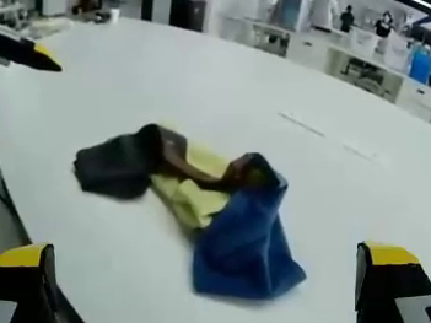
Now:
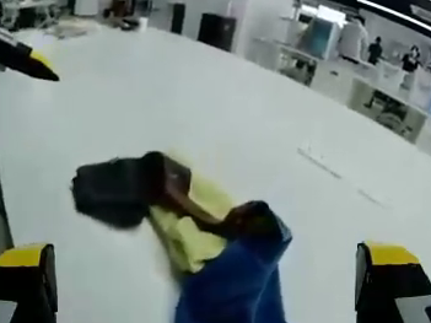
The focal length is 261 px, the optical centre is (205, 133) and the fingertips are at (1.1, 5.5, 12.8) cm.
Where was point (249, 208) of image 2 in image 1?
[246, 161]
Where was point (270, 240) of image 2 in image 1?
[269, 187]
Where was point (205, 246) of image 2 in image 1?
[210, 201]
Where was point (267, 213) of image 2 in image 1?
[262, 163]
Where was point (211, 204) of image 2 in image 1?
[208, 165]
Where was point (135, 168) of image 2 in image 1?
[133, 143]
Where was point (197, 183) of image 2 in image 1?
[192, 148]
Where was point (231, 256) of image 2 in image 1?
[235, 206]
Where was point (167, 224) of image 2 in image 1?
[170, 188]
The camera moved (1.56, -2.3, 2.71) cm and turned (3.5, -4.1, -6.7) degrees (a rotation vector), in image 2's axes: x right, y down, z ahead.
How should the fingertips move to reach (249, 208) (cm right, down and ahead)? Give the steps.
In image 1: (246, 161)
Lens distortion: too large to triangulate
Depth by eye ~ 26.1 cm
Right of the camera ~ 4.6 cm
Down from the camera ~ 7.8 cm
From the fingertips = (right, down, depth) - fingertips = (4.6, 7.8, 26.1) - (1.1, 5.5, 12.8) = (3.5, 2.3, 13.3) cm
Between the fingers? no
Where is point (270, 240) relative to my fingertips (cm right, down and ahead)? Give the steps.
In image 1: (269, 187)
Lens distortion: too large to triangulate
Depth by eye ~ 24.9 cm
Right of the camera ~ 6.8 cm
Down from the camera ~ 11.1 cm
From the fingertips = (right, down, depth) - fingertips = (6.8, 11.1, 24.9) - (1.1, 5.5, 12.8) = (5.7, 5.6, 12.1) cm
Between the fingers? no
